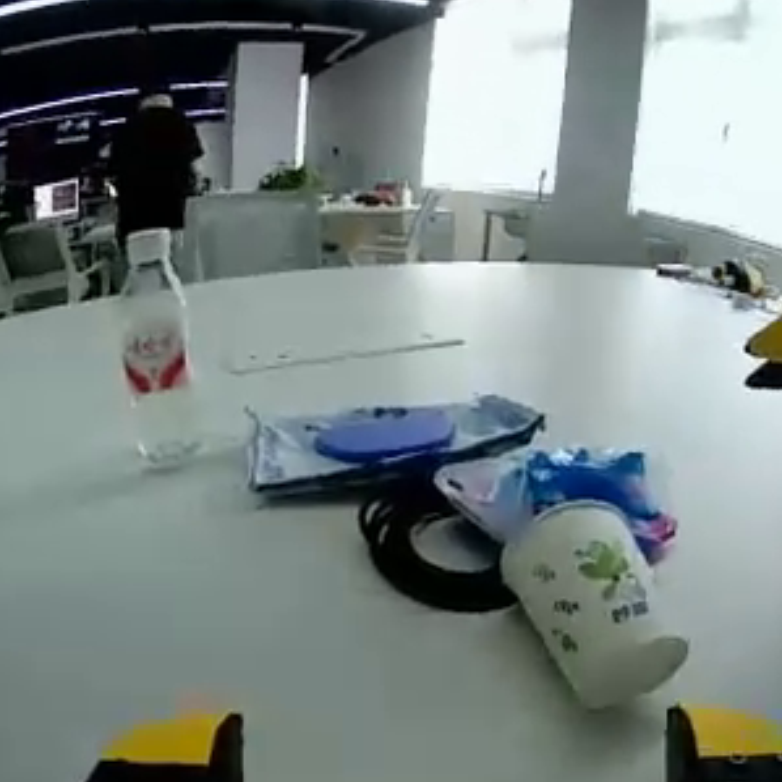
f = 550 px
### For a two-finger grasp, how wide is the paper cup? Use a full sentence.
The paper cup is approximately 5.5cm in width.

### Depth estimate for the paper cup, please. Use a full sentence.
In this image, the depth of the paper cup is roughly 23.2cm.

